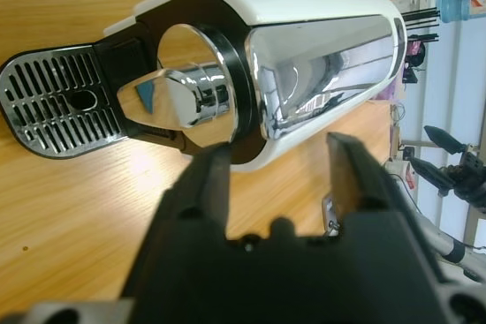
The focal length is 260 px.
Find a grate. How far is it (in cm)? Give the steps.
Location: (51, 97)
Endpoints: (36, 51), (75, 155)
Span in the image = √((75 - 36)² + (155 - 51)²) = 111 px
Physical span ≈ 8.2 cm
Depth = focal length · physical span / span in the image = 260 · 8.2 / 111 = 19.2 cm
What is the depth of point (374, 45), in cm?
19.4
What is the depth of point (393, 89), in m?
0.70
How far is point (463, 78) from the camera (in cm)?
213.7
